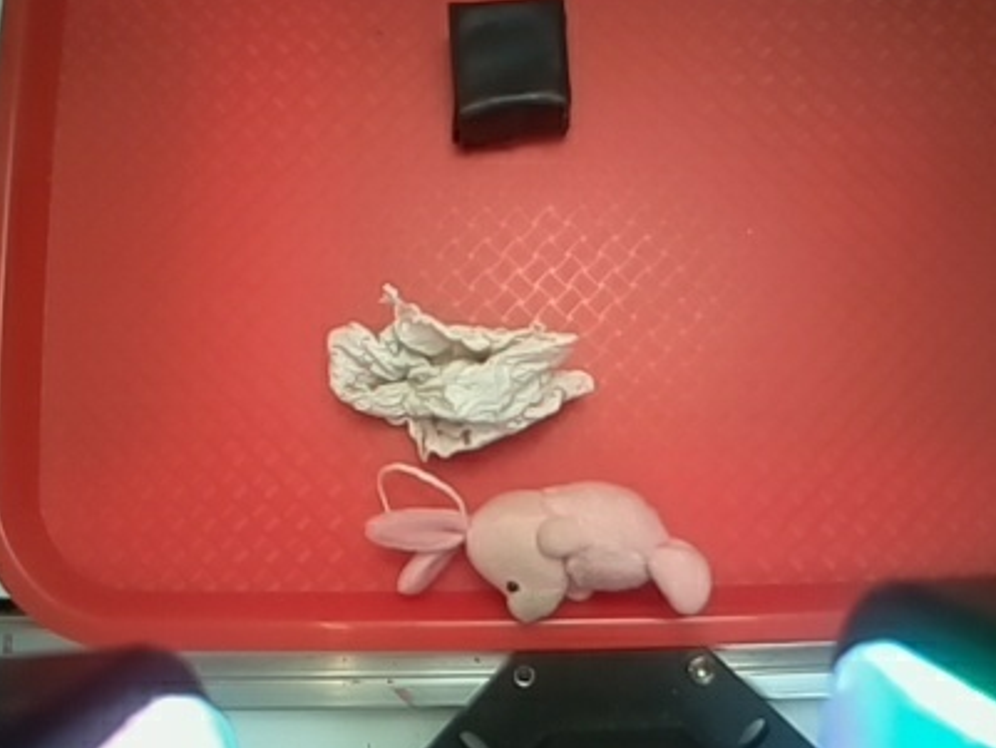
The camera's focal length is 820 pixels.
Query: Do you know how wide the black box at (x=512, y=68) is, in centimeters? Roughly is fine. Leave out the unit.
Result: 4
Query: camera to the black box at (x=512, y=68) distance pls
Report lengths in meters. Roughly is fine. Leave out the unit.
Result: 0.29
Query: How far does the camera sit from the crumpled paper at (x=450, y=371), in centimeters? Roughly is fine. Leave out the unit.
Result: 28
